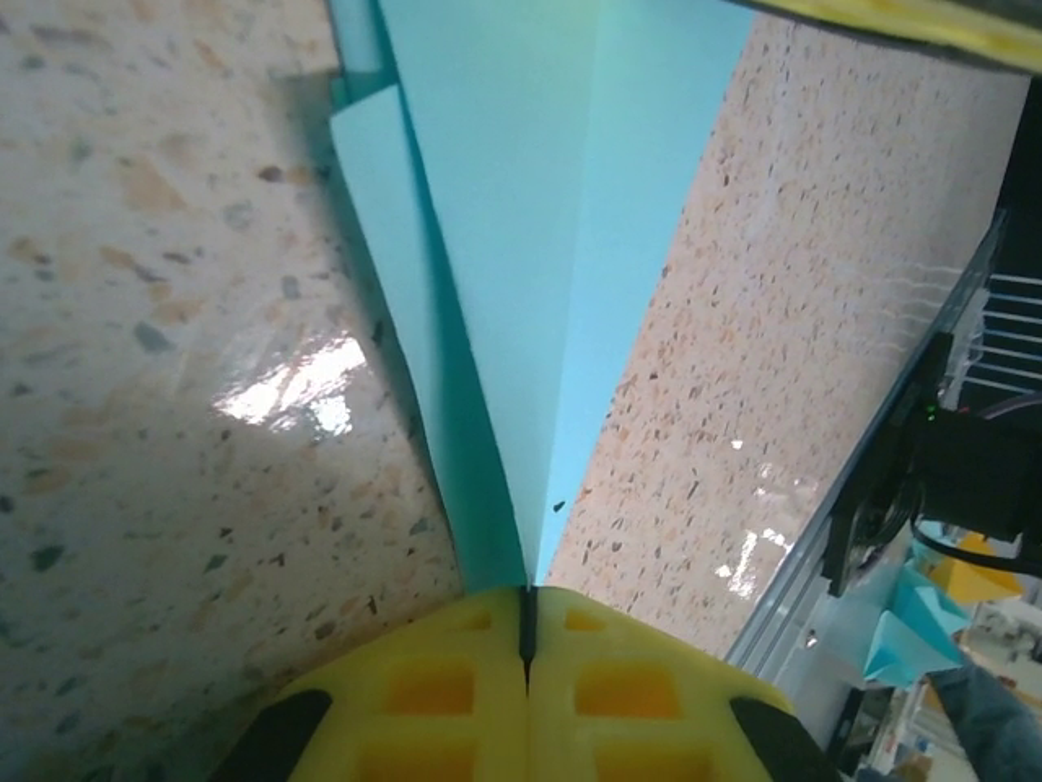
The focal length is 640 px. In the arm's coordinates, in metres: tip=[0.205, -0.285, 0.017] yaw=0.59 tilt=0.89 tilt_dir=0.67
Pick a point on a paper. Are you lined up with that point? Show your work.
Paper: at (559, 118)
Going straight down, the gripper lands at: (484, 595)
Gap right in the picture ≈ 0.007 m
Gap up in the picture ≈ 0.068 m
Picture right, in the arm's axes = (cos(yaw), sin(yaw)) = (cos(0.59), sin(0.59)) = (0.831, 0.556)
Picture up, in the arm's axes = (-sin(yaw), cos(yaw)) = (-0.556, 0.831)
Move = gap right * picture right + gap up * picture up = 0.007 * (0.831, 0.556) + 0.068 * (-0.556, 0.831) = (-0.032, 0.060) m
New position = tip + move = (0.205, -0.285) + (-0.032, 0.060) = (0.173, -0.225) m
Distance to move = sqrt((-0.032)^2 + 0.060^2) = 0.068 m
Lined up (within 0.02 m)? 0.068 >= 0.02, so no
